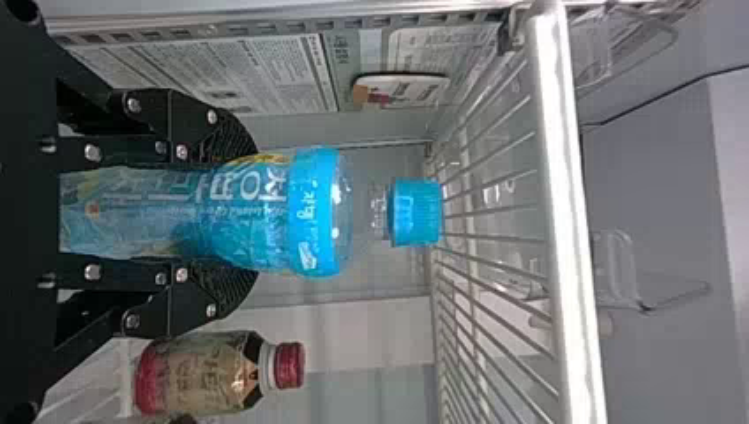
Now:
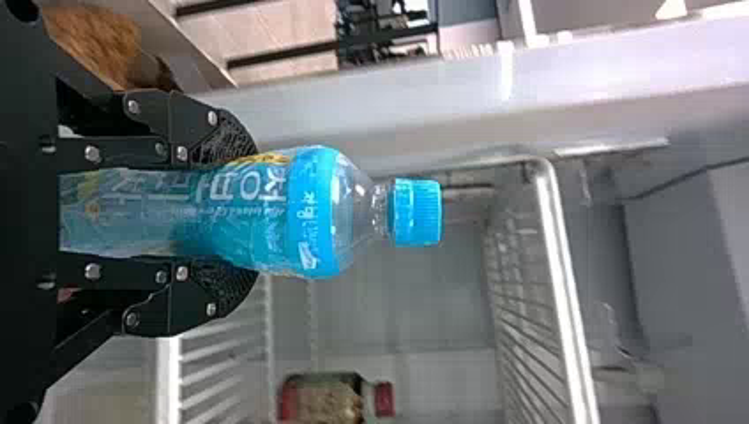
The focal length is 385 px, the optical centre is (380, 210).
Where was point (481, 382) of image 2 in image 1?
[411, 334]
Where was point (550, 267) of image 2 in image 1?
[549, 170]
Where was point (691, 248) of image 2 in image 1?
[664, 179]
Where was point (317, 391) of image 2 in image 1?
[195, 359]
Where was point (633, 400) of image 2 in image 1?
hidden
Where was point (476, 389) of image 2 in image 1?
[404, 343]
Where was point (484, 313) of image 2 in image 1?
[418, 256]
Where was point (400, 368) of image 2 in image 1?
[311, 322]
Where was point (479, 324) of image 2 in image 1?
[412, 268]
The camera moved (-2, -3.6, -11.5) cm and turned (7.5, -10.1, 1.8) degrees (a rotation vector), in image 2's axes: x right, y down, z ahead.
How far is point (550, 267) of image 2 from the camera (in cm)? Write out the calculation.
Same point in image 1: (549, 170)
Lens distortion: small
With the camera's turn undone = (549, 170) rotated by (-7.5, 10.1, -1.8) degrees = (636, 212)
Disparity in x = 636 - 550 = 86 px
Pixels from centre = 636 - 380 = 256 px
Depth = (focal length * move right - pixels from centre * move ahead) / disparity = (385 * (-2) - 256 * (-11.5)) / 86 = (-770 - (-2944)) / 86 = 2174 / 86 = 25.3 cm
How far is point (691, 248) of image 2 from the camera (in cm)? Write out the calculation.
Same point in image 1: (664, 179)
Lens distortion: small
With the camera's turn undone = (664, 179) rotated by (-7.5, 10.1, -1.8) degrees = (784, 217)
Disparity in x = 784 - 691 = 93 px
Pixels from centre = 784 - 380 = 404 px
Depth = (focal length * move right - pixels from centre * move ahead) / disparity = (385 * (-2) - 404 * (-11.5)) / 93 = (-770 - (-4646)) / 93 = 3876 / 93 = 41.7 cm
